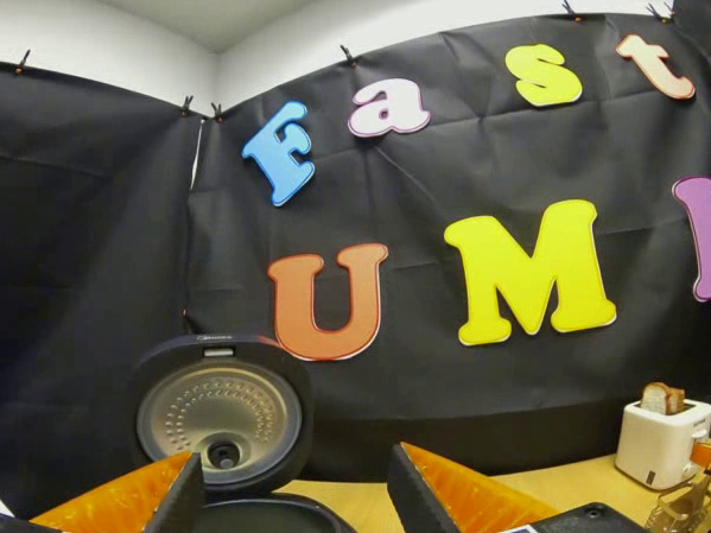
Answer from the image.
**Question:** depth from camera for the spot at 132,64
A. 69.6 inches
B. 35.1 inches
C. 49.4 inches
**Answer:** C. 49.4 inches

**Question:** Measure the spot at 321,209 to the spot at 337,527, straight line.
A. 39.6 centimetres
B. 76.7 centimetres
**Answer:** B. 76.7 centimetres

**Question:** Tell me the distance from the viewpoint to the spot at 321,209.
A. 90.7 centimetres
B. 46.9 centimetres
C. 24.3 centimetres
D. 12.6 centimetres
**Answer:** A. 90.7 centimetres

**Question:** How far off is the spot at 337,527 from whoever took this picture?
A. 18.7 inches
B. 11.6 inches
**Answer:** B. 11.6 inches

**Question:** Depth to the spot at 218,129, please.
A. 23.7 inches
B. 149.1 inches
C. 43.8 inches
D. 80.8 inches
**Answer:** C. 43.8 inches

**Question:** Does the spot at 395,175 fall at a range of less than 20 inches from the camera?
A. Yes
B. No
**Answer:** B. No

